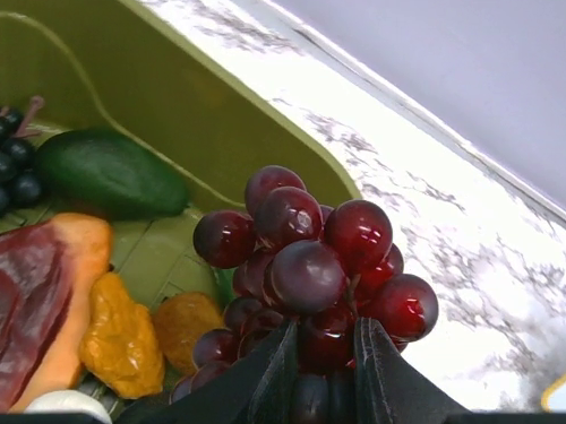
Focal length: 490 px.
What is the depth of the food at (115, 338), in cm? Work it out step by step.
True size ≈ 8.2 cm
Endpoints: (97, 279), (134, 398)
Size in the image = √((134 − 97)² + (398 − 279)²) = 125 px
Distance from the camera = focal length × true size / size in the image = 490 × 8.2 / 125 = 32.1 cm
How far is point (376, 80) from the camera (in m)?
0.60
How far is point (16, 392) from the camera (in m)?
0.28
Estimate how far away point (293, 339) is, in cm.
12.6
